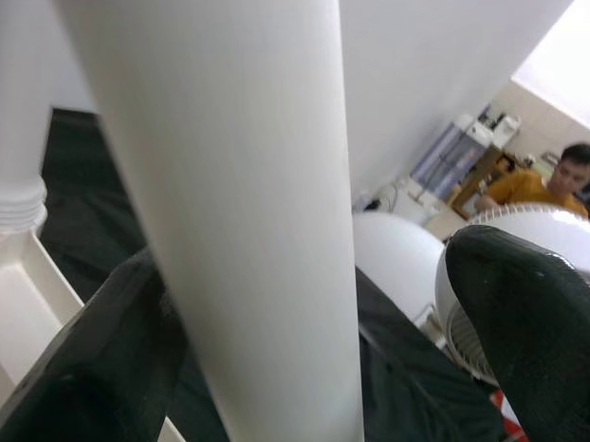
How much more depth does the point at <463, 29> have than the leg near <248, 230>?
31.1 inches.
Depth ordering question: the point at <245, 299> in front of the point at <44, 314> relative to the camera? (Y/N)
Y.
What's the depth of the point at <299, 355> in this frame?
2.7 inches.
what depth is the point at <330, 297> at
2.7 inches.
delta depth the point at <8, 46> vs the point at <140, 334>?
6.1 inches.
